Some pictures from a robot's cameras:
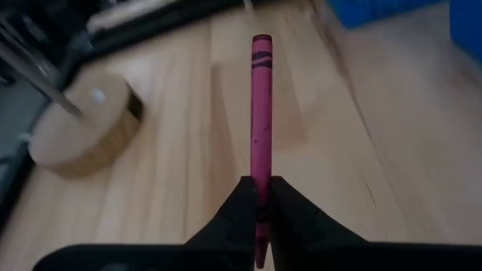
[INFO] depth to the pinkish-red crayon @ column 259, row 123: 97 mm
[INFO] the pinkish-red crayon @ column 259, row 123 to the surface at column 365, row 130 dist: 159 mm
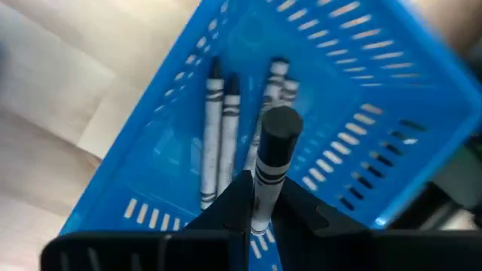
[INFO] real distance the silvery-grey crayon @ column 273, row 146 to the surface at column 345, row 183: 94 mm
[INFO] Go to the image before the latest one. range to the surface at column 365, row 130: 225 mm
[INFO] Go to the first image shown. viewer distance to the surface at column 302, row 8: 361 mm
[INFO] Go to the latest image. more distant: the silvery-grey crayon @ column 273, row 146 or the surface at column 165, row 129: the surface at column 165, row 129
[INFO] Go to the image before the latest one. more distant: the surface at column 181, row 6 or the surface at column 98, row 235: the surface at column 181, row 6
